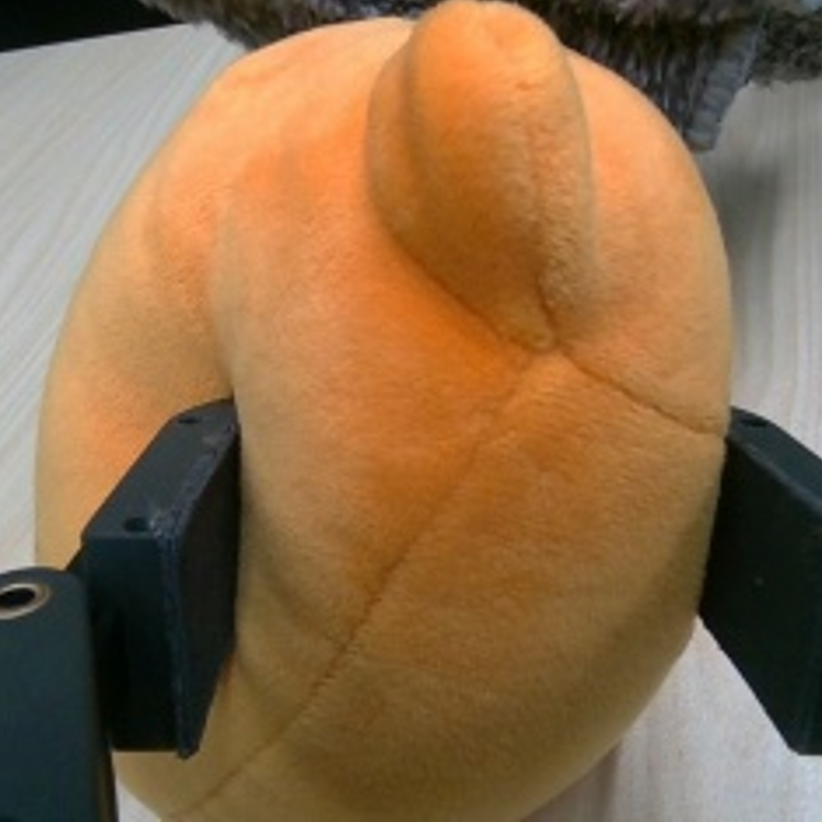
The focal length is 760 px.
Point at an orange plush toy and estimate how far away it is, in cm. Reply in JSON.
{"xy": [407, 260], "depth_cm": 7.1}
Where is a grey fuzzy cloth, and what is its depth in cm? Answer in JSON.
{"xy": [697, 40], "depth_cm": 18.2}
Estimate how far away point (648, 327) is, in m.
0.073
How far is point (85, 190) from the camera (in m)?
0.365
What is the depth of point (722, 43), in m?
0.181
